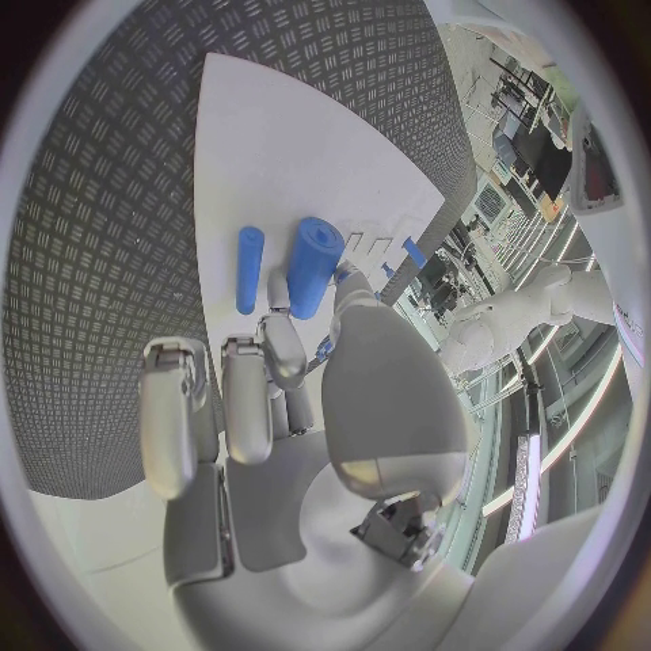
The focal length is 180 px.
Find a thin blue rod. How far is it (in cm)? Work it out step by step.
Pixel: (250, 266)
Edge pixels: (248, 314), (251, 227)
Apparent size = √((251 − 248)² + (314 − 227)²) = 87 px
Physical size ≈ 4.8 cm
Depth = focal length × physical size ÷ apparent size = 180 × 4.8 ÷ 87 = 9.9 cm
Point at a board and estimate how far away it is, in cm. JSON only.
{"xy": [299, 151], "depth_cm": 8.0}
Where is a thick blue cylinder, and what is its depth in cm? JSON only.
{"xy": [313, 265], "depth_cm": 11.7}
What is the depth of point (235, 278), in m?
0.114
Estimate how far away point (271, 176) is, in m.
0.082
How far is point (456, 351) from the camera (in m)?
0.298
